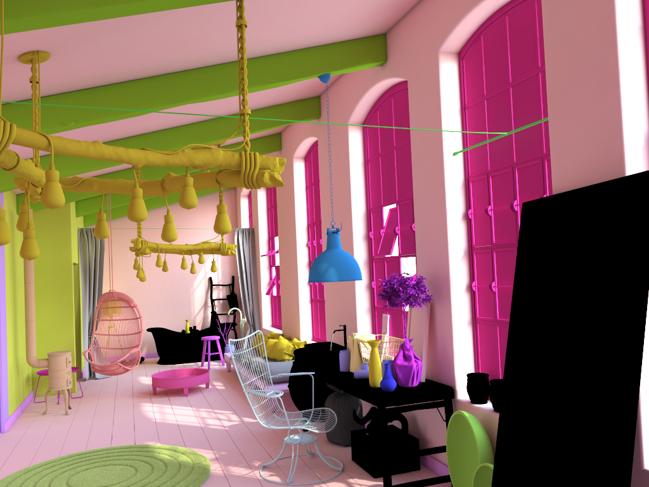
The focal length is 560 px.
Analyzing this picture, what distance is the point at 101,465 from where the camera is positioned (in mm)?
5327

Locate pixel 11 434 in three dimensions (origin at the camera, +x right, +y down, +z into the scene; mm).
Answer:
(-3758, 2211, 6754)

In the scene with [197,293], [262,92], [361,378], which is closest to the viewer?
[361,378]

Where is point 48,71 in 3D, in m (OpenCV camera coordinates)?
(-2.00, -1.29, 4.07)

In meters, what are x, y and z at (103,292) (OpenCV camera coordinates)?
(-4.84, 0.92, 12.31)

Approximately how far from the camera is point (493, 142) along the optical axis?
438 cm

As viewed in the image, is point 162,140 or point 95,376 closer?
point 162,140

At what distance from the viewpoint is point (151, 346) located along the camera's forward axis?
1258cm

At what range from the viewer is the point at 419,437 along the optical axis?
5.20 metres

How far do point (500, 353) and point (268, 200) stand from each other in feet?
24.7

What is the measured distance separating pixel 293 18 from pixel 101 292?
25.3 feet

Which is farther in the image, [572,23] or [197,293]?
[197,293]

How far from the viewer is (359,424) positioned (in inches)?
216

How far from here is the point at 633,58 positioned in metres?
3.03

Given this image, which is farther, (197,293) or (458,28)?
(197,293)

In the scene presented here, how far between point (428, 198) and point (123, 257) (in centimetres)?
930

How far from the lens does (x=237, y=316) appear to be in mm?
13250

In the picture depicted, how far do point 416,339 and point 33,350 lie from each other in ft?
17.9

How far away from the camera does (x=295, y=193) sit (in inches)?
347

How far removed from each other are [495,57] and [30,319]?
22.0ft

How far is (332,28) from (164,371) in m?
6.26

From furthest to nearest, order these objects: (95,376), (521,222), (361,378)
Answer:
(95,376) → (361,378) → (521,222)

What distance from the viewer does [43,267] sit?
9003 mm
